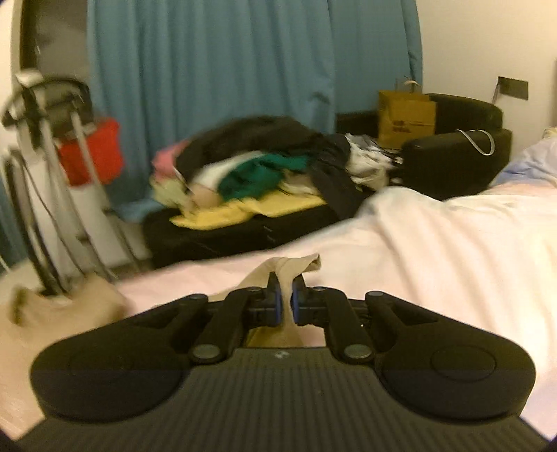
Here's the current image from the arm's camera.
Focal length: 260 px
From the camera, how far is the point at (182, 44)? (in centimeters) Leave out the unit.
89
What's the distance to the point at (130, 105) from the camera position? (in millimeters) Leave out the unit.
913
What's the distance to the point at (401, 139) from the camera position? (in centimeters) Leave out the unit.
109
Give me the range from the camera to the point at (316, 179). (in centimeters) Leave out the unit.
80
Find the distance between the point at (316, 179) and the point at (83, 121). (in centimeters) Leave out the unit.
85
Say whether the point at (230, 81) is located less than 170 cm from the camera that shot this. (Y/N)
Y.
